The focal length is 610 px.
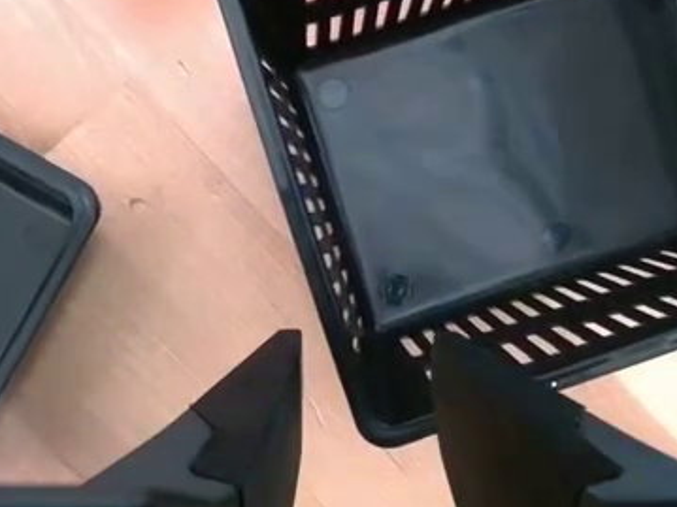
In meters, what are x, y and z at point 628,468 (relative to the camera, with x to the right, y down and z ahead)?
(0.028, 0.021, 0.061)

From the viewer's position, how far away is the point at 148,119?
0.571ft

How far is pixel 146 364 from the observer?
0.176m

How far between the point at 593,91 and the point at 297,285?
0.107 m

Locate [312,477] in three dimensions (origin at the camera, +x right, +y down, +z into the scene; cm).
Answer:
(-0.8, 6.8, 18.7)

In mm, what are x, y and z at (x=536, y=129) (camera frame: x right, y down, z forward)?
(59, -37, 186)

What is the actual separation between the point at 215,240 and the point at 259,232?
13 mm

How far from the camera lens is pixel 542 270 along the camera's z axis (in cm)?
19.0

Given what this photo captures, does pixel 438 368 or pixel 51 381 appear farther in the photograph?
pixel 51 381

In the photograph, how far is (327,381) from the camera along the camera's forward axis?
186 millimetres

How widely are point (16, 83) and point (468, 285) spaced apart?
14.4 cm

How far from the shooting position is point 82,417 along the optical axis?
0.573ft

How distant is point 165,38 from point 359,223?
77mm

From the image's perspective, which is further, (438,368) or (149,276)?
(149,276)

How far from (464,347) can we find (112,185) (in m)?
0.121

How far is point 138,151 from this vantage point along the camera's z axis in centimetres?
17.4

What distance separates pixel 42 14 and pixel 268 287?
10.2 centimetres

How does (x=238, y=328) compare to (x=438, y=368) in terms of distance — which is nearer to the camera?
(x=438, y=368)

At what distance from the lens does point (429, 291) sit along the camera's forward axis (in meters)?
0.185

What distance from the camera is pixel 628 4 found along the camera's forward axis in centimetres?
18.9

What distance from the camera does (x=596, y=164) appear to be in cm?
18.9
